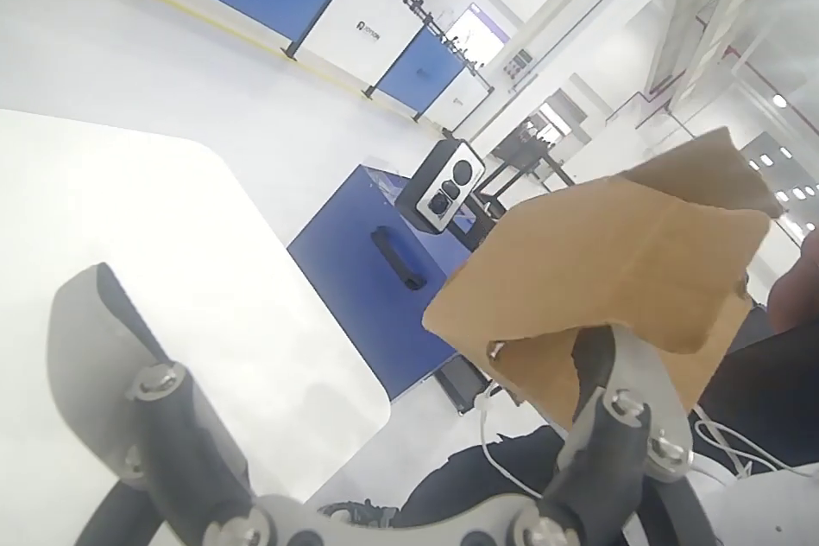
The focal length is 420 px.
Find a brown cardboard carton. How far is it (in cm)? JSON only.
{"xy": [652, 247], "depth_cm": 11.3}
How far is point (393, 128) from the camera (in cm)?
492.4
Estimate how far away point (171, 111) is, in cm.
202.3
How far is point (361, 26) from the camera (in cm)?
404.5
